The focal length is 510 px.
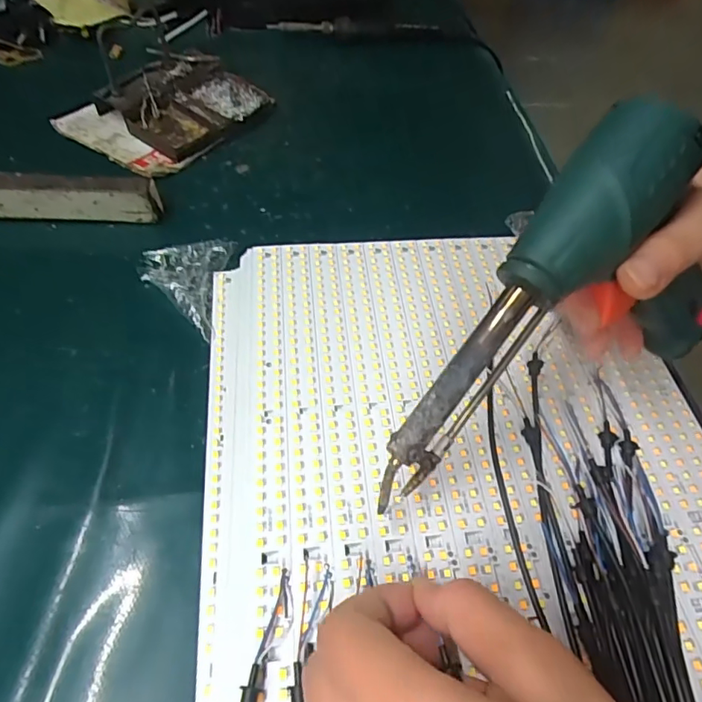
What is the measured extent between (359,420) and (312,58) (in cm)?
42.9

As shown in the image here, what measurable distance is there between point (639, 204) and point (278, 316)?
18.9 cm

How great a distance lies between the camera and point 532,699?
137mm

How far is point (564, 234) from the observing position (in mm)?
195

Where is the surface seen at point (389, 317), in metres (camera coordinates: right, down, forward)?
(0.023, -0.020, 0.301)

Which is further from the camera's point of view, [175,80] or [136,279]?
[175,80]

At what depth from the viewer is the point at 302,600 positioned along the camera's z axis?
0.209 metres

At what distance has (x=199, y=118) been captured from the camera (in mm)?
429

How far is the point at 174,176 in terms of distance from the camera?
401mm

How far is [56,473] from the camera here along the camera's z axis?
0.256 meters

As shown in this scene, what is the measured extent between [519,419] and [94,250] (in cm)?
30.1

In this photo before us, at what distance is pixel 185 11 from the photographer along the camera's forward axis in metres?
0.543

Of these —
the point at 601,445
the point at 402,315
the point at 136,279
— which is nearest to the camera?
the point at 601,445

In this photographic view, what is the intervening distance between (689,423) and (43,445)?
34.0 cm

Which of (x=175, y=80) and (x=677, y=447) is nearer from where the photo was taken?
(x=677, y=447)

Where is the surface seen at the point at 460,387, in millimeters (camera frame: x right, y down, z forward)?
(43, 15, 202)

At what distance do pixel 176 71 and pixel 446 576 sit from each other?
455 mm

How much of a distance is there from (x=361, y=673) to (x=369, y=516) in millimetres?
87

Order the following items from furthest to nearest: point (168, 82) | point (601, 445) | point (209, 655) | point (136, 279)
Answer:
point (168, 82), point (136, 279), point (601, 445), point (209, 655)

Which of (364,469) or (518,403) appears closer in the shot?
(364,469)

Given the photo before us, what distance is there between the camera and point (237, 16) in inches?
21.13

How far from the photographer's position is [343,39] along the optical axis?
539 millimetres

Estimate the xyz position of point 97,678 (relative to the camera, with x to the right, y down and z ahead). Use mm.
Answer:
(-103, 134, 207)
